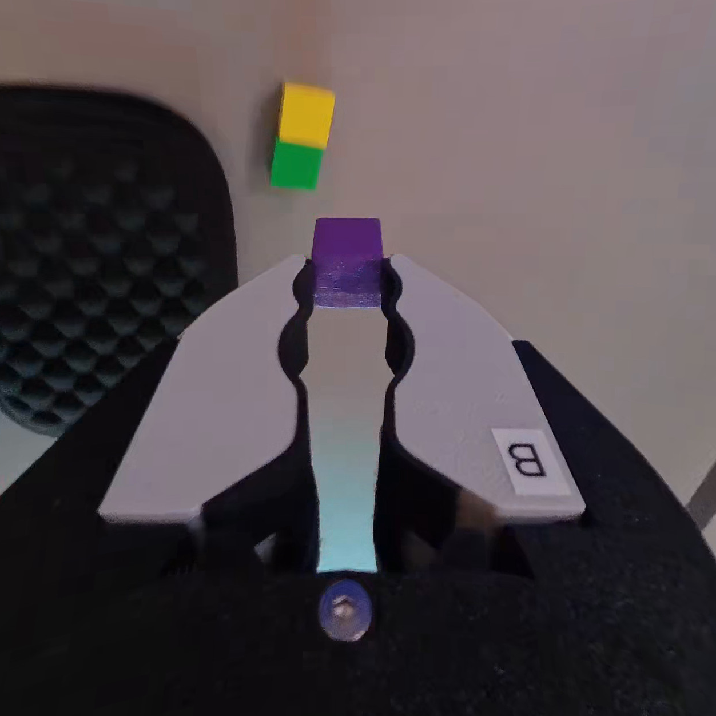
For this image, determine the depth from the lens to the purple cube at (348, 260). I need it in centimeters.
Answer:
I'd say 13.2 cm.
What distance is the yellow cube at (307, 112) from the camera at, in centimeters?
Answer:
Roughly 17.9 cm from the viewpoint.
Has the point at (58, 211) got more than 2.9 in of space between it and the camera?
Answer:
yes
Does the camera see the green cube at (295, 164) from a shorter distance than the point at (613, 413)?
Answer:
yes
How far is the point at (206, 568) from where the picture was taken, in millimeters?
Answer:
Depth: 61 mm.
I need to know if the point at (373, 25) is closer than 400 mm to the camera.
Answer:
yes
